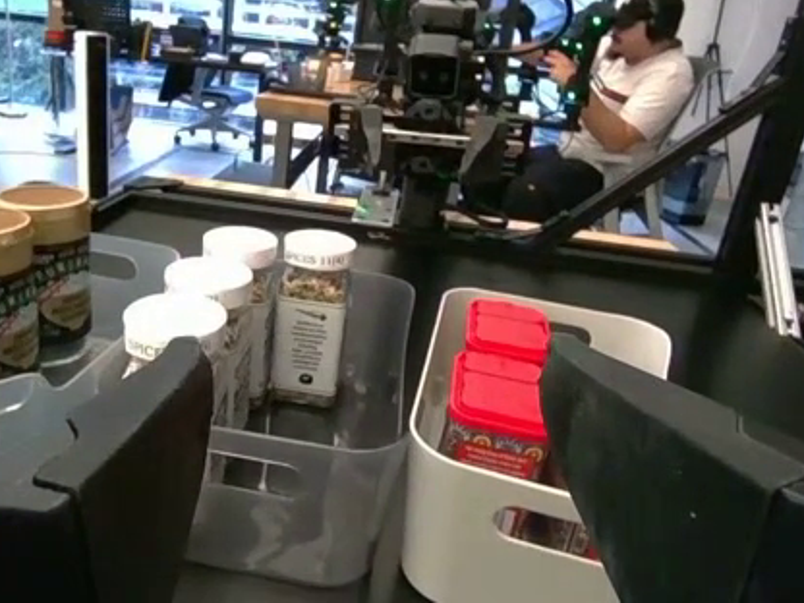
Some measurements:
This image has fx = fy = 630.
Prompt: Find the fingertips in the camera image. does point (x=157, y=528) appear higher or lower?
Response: Point (x=157, y=528) is lower in the camera image.

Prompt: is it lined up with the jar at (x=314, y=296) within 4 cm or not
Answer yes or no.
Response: no

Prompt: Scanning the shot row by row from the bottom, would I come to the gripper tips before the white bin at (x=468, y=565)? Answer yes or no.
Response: No.

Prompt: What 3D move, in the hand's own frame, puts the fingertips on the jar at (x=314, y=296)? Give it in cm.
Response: Measured from the fingertips in gripper coordinates, the jar at (x=314, y=296) lies 1.3 cm to the left, 9.7 cm down and 25.8 cm forward.

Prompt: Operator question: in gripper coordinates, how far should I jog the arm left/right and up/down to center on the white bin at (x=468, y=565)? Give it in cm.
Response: The in-plane displacement from the gripper axis to the white bin at (x=468, y=565) amounts to 5.5 cm to the right and 16.2 cm down.

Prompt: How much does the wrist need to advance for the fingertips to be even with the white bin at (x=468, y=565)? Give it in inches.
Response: That'd be 4.5 in.

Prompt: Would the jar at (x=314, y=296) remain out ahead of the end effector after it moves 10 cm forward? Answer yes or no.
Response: yes

